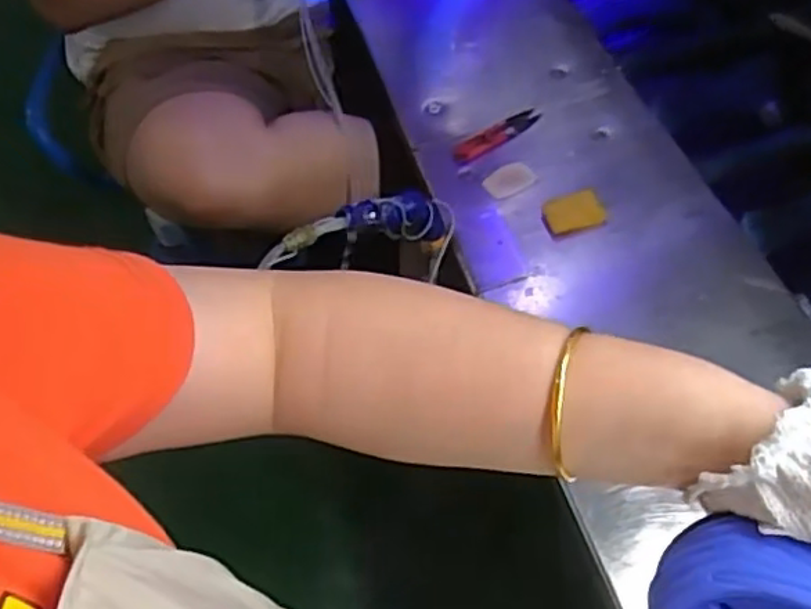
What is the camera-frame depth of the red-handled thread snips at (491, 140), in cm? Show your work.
Edges: (453, 157), (538, 115)
True size across the view ≈ 9.3 cm
Apparent size = sqrt((538 - 453)^2 + (157 - 115)^2) = 95 px
Focal length ≈ 780 px
Distance from the camera = focal length * true size / apparent size = 780 * 9.3 / 95 = 76.4 cm
